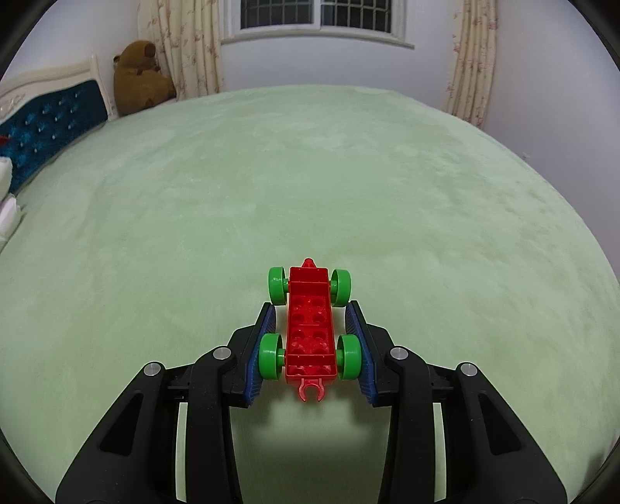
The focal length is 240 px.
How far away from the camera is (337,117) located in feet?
1.512

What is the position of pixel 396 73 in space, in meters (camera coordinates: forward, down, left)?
(1.352, -1.373, -0.650)

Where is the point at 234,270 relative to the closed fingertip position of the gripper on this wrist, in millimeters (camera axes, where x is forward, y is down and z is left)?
(33, -23, 55)

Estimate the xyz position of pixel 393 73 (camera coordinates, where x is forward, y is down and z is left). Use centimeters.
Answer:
(136.0, -136.4, -62.2)

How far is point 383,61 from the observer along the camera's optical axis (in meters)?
1.299

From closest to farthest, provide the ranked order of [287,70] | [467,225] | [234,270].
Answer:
[234,270]
[467,225]
[287,70]

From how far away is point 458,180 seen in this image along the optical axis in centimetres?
26.5

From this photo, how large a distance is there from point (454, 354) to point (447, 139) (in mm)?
455

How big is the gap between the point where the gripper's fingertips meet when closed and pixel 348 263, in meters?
0.052

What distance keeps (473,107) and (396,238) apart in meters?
2.055

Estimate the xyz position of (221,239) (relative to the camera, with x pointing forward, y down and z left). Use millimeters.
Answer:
(186, -11, 74)

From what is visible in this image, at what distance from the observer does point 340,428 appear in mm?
92

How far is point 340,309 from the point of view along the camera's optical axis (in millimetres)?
141

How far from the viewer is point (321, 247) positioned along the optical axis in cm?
17.8

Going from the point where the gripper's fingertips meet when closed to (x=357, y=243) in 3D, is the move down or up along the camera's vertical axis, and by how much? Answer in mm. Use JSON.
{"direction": "up", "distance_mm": 42}

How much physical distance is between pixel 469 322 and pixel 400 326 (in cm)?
5.1

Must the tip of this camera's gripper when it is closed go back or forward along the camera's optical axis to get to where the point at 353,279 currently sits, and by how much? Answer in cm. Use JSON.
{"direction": "forward", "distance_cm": 2.6}

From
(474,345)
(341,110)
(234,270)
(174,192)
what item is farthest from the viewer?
(341,110)

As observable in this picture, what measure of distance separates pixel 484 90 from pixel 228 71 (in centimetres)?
201.7

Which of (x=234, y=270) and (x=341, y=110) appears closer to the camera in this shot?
(x=234, y=270)

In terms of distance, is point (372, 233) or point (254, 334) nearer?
point (254, 334)

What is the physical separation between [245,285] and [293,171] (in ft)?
0.547

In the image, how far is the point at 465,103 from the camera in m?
1.335

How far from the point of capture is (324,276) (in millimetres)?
107

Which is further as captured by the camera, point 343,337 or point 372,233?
point 372,233

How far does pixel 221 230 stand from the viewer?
195mm

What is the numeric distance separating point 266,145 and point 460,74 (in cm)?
194.5
